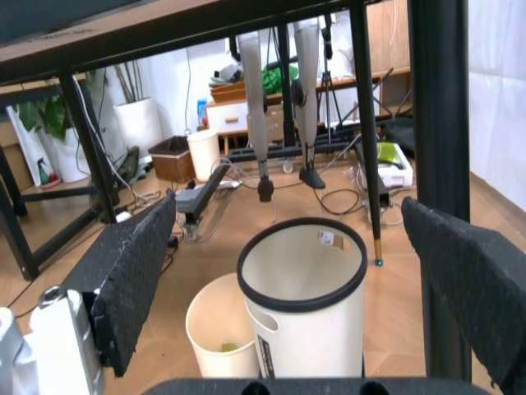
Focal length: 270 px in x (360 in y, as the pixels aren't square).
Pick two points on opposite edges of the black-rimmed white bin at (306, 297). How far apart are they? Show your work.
True size ≈ 17.9 cm
Opposite edges: (246, 297), (362, 297)
Size in the image = 362 - 246 = 116 px
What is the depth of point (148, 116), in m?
2.52
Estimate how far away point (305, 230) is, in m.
0.56
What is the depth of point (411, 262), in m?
1.06
